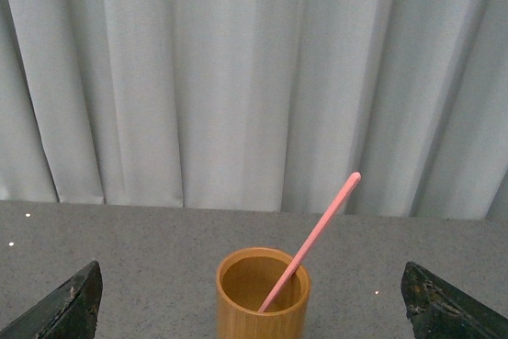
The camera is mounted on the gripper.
side shift to align with the pink chopstick located at (352, 182) - Right by 4.1 inches
the pink chopstick located at (352, 182) distance to camera - 11.8 inches
